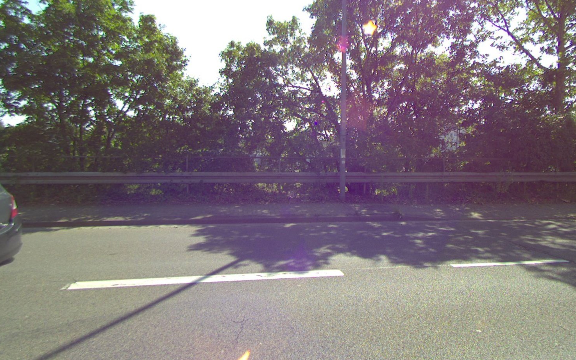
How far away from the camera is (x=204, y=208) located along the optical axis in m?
9.83

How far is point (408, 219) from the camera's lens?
920cm

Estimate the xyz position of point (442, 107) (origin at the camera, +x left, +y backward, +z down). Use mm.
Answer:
(-5550, -13666, -2510)

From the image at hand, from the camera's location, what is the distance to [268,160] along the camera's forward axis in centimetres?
1430

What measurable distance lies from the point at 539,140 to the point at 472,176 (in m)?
2.37

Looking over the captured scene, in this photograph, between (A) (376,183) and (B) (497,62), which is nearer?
(A) (376,183)

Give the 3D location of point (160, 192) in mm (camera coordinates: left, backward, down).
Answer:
(3919, -12114, 364)

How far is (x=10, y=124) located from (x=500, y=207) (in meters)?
15.5

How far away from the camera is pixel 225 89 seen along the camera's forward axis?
1227 centimetres

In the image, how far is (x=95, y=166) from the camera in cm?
1141

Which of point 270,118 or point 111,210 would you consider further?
point 270,118

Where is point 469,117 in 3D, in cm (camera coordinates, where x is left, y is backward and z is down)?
(-711, -1488, -235)

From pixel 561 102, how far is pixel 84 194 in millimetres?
16135

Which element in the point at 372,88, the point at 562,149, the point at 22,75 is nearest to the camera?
the point at 22,75

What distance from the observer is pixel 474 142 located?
12.3 m

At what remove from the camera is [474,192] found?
39.7ft

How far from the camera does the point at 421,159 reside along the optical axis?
557 inches

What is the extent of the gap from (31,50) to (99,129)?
3.42 meters

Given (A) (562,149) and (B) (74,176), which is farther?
(A) (562,149)

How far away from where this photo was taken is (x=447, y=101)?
1360 cm

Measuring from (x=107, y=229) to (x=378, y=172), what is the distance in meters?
7.61

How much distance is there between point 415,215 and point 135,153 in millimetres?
7743

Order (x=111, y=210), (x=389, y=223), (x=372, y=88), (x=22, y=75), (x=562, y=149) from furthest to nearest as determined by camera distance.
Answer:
1. (x=372, y=88)
2. (x=562, y=149)
3. (x=22, y=75)
4. (x=111, y=210)
5. (x=389, y=223)
